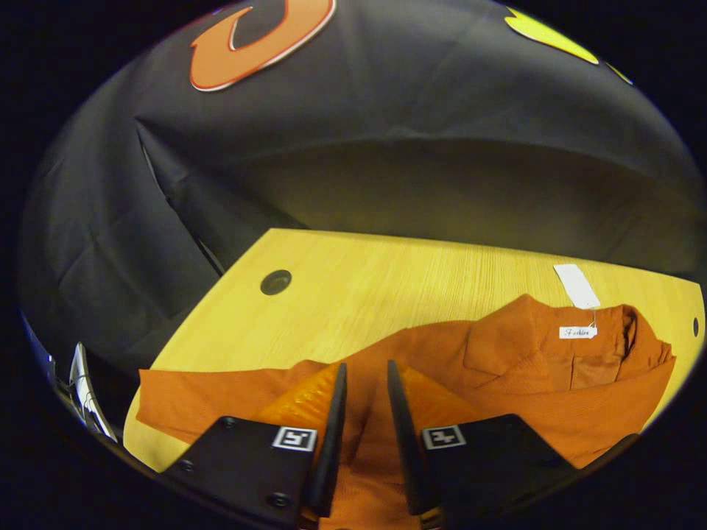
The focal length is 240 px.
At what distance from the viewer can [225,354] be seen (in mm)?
261

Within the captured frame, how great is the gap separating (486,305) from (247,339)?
300 mm

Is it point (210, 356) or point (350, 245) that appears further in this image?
point (350, 245)

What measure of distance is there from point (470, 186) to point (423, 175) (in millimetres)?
60

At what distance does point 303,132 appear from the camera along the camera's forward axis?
0.26 m

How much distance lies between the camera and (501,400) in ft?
0.46

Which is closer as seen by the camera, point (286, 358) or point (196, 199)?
point (286, 358)

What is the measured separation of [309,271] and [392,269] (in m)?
0.13

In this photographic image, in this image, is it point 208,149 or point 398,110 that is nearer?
point 398,110

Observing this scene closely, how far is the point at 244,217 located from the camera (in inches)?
18.84

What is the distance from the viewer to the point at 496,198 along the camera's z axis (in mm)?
244

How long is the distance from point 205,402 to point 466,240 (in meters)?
0.44

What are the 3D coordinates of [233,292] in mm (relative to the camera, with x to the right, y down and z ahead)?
(-205, 52, 362)

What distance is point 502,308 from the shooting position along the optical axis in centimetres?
21.0

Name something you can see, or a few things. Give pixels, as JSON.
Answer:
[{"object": "small label", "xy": [578, 332]}, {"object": "white tag", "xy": [576, 285]}, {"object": "sleeve", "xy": [188, 405]}]

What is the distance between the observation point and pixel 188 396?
0.673 feet

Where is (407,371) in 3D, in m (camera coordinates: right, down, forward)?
(0.032, 0.072, 0.125)

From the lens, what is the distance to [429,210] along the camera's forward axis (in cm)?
30.9
